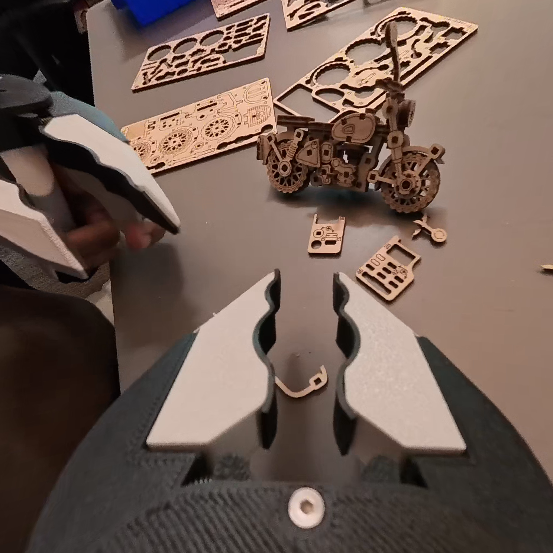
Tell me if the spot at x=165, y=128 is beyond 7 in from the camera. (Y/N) Y
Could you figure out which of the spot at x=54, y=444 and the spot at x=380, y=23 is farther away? the spot at x=380, y=23
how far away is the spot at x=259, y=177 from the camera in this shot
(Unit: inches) 9.9 in
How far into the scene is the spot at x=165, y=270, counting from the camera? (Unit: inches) 9.2 in
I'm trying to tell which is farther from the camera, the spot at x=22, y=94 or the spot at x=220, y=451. the spot at x=22, y=94
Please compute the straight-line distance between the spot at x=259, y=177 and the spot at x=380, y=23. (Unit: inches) 8.3 in
